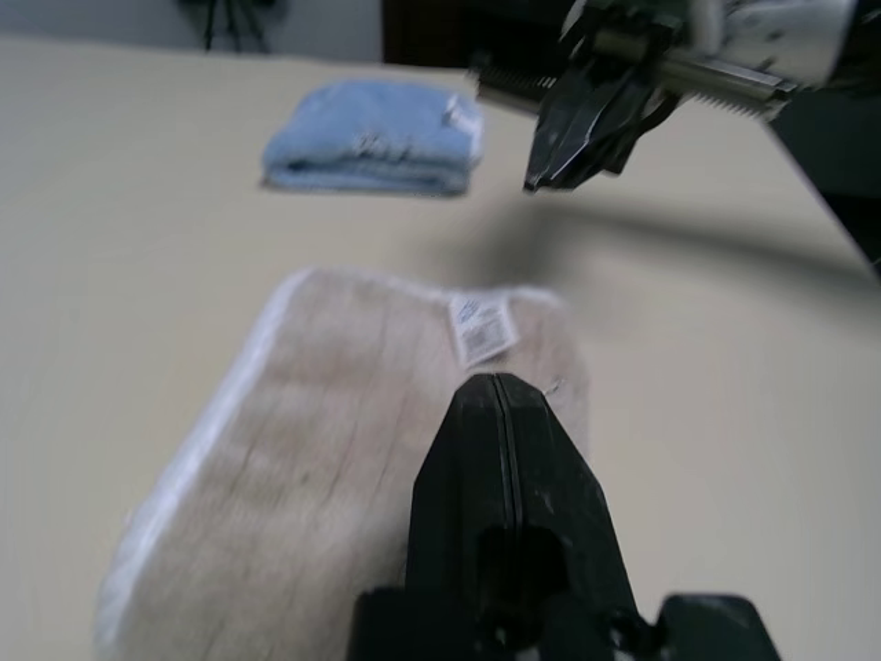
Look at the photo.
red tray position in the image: Not in view.
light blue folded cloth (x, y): [372, 134]
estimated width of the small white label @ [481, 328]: 25 mm.
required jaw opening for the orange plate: Not found.
